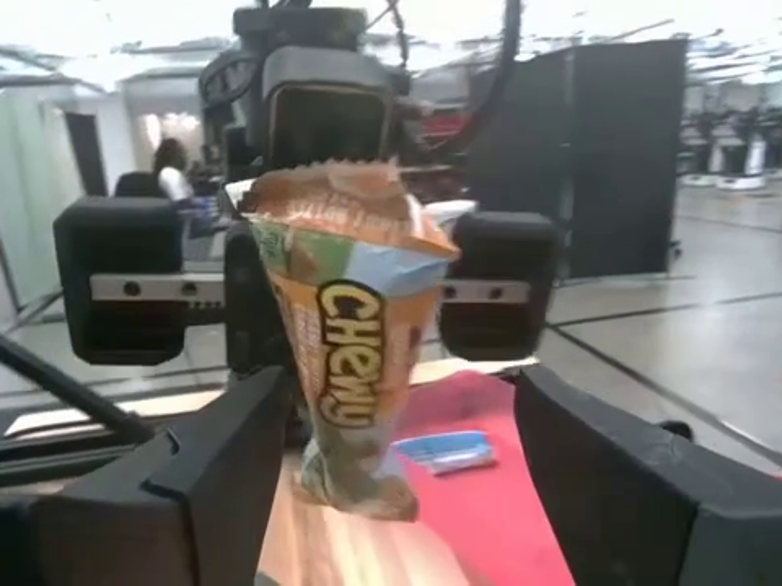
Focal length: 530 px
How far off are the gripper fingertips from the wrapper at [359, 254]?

0.031 m.

